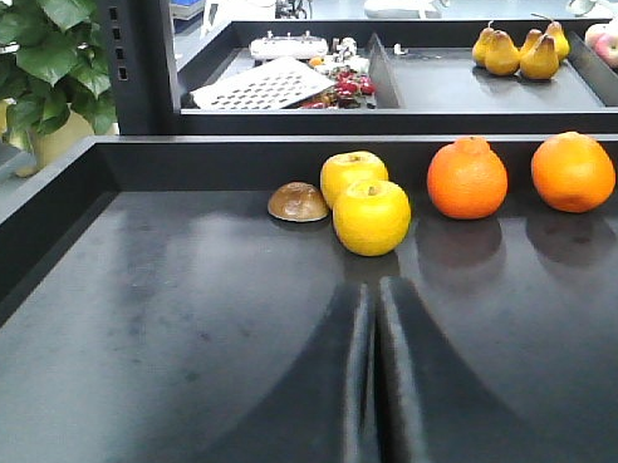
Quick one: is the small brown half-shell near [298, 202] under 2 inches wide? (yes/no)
No

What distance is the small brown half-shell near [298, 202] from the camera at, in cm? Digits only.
71.6

